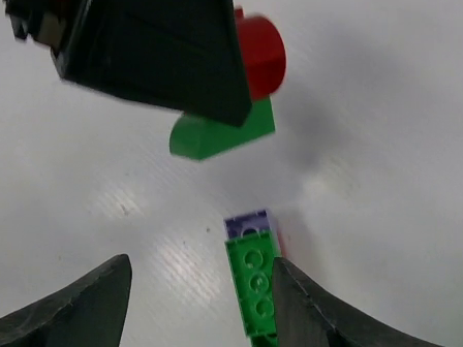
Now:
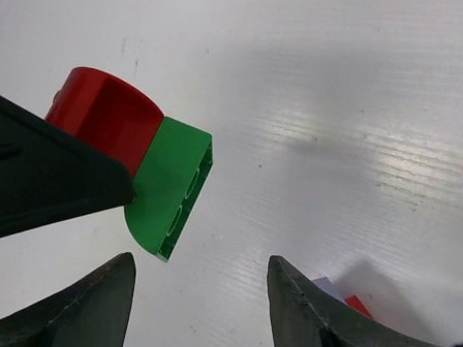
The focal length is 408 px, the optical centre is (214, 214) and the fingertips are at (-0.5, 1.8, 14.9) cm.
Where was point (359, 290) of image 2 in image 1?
[283, 230]
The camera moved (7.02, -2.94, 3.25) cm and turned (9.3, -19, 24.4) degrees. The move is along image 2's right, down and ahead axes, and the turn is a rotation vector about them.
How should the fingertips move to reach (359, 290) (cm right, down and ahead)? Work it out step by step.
In image 1: (283, 230)
Lens distortion: small
Corrected for the turn = (283, 230) rotated by (-9.3, 19, -24.4) degrees = (450, 236)
Shift in x = 450 - 359 = 91 px
Pixels from centre = 450 - 214 = 236 px
Depth = (focal length * move right - pixels from centre * move ahead) / shift = (408 * 7.02 - 236 * 3.25) / 91 = (2864.16 - 767) / 91 = 2097.16 / 91 = 23.0 cm
Right of the camera = (x - centre x) * depth / focal length = (359 - 214) * 23.0 / 408 = 8.2 cm
Down from the camera = (y - centre y) * depth / focal length = (290 - 214) * 23.0 / 408 = 4.3 cm
Offset = (right, down, depth) - fingertips = (8.2, 4.3, 23.0) - (-0.5, 1.8, 14.9) = (8.7, 2.5, 8.1) cm
Would closing now pinch that exact spot? no
